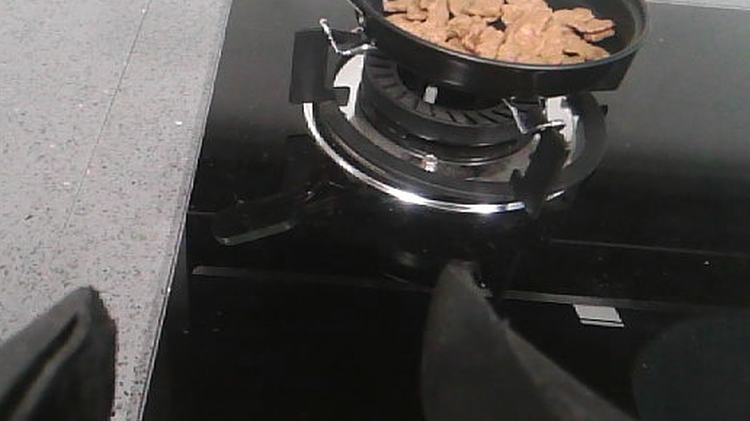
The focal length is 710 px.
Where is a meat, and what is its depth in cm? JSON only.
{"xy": [512, 26], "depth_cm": 39.4}
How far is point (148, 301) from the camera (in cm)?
33.8
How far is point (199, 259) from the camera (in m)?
0.35
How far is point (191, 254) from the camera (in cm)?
35.7
